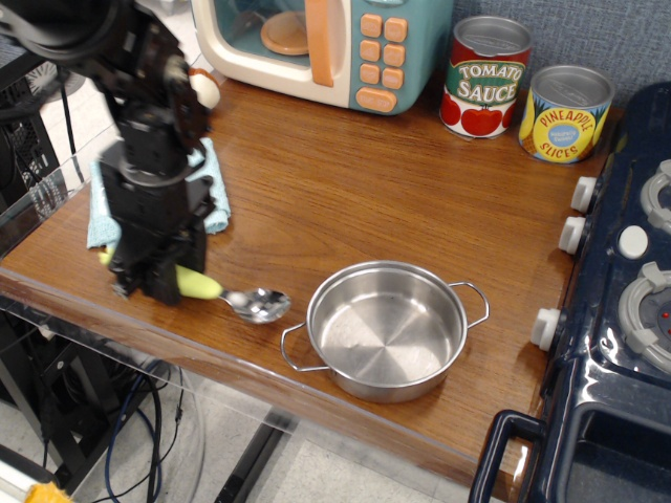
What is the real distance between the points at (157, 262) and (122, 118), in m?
0.097
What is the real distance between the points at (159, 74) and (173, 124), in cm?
4.6
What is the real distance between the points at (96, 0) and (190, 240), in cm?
21.9
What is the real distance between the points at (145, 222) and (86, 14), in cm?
17.6
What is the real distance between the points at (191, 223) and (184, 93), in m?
0.117
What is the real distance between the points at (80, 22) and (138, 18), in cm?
5.7
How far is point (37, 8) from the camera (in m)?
0.235
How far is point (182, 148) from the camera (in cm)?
37.0
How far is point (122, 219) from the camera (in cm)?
41.3
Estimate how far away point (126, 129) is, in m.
0.359
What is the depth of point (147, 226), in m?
0.409
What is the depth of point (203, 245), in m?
0.453
